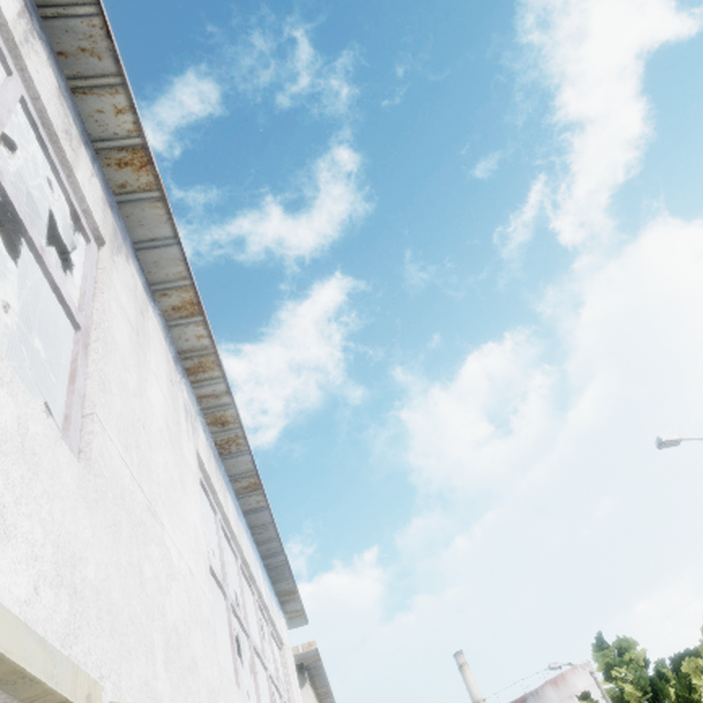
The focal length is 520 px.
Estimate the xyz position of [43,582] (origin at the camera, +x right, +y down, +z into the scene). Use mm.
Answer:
(-981, 737, 1897)

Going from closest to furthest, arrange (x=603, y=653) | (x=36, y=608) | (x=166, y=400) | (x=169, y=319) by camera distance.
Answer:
1. (x=36, y=608)
2. (x=166, y=400)
3. (x=169, y=319)
4. (x=603, y=653)

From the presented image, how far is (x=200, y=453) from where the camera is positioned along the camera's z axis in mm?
5844

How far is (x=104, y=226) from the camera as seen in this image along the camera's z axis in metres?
4.11

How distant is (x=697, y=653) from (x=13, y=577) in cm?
3916

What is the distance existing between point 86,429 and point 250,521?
6270mm

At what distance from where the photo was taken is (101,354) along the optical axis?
319 cm

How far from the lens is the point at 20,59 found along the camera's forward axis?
10.3ft

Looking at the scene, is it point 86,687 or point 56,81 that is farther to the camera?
point 56,81

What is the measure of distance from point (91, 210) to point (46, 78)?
2.79 feet

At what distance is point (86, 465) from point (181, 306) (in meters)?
3.27

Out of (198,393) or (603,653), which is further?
(603,653)

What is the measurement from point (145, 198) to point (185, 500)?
2629 millimetres

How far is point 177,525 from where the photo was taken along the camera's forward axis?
3980mm

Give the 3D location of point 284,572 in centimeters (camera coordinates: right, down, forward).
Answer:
(-111, 392, 991)

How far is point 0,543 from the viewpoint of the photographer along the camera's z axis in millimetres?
1709

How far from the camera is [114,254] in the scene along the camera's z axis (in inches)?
165

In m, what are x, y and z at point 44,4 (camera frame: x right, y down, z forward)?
(-2.10, -2.44, 3.76)

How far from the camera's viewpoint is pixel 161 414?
4.40 meters

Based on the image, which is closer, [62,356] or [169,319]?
[62,356]

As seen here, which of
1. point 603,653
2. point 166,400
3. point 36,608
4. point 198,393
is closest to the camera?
point 36,608

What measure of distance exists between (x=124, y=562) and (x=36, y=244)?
1619mm

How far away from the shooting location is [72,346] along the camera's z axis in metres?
3.06
